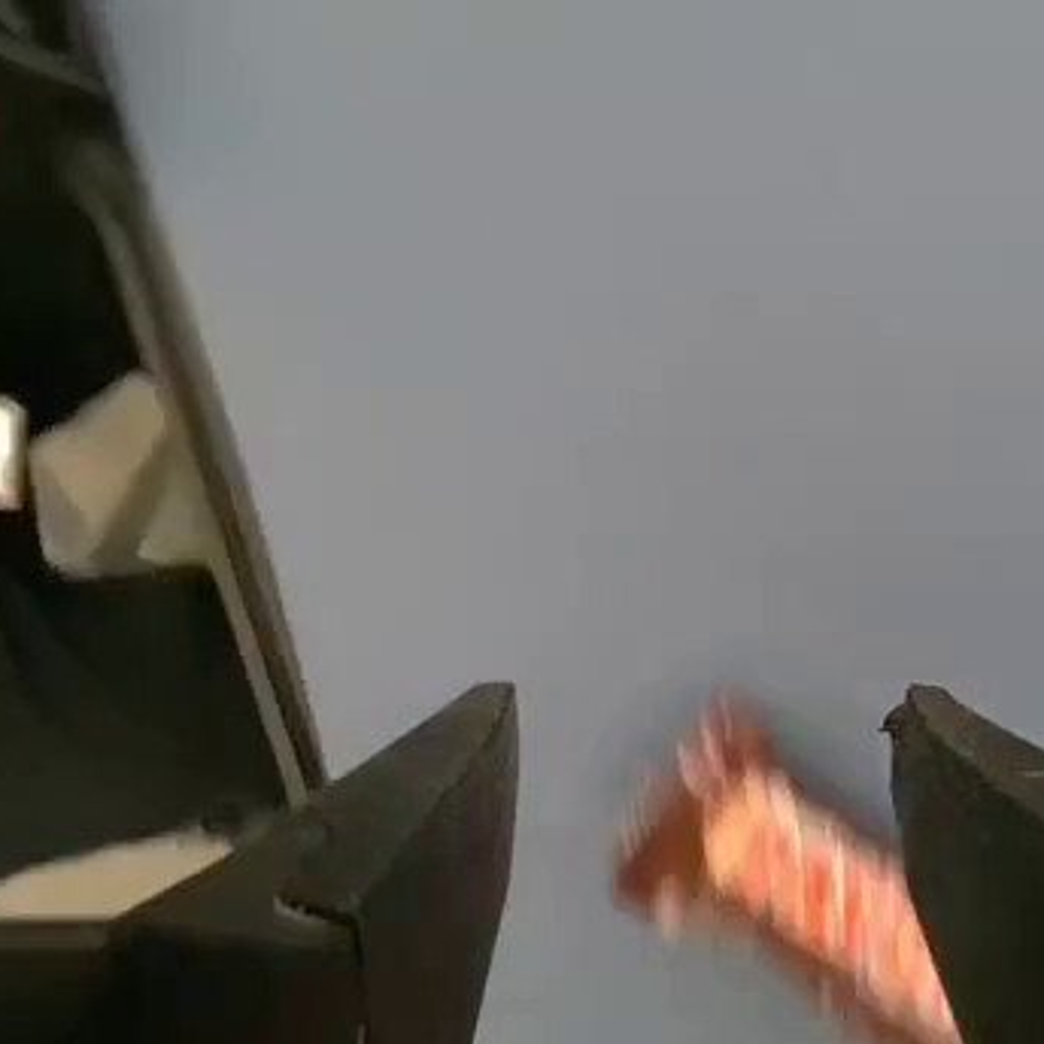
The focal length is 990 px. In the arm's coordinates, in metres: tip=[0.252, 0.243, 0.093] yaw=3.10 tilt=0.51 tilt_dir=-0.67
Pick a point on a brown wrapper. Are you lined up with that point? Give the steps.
Brown wrapper: at (745, 860)
Going straight down, the gripper lands at: (870, 614)
Gap right in the picture ≈ -0.018 m
Gap up in the picture ≈ -0.045 m
Picture right, in the arm's axes = (cos(yaw), sin(yaw)) = (cos(3.10), sin(3.10)) = (-0.999, 0.042)
Picture up, in the arm's axes = (-sin(yaw), cos(yaw)) = (-0.042, -0.999)
Move = gap right × picture right + gap up × picture up = -0.018 × (-0.999, 0.042) + (-0.045) × (-0.042, -0.999) = (0.020, 0.044) m
New position = tip + move = (0.252, 0.243) + (0.020, 0.044) = (0.272, 0.287) m
Distance to move = √(0.020² + 0.044²) = 0.048 m
Lined up (within 0.02 m)? 0.048 ≥ 0.02, so no
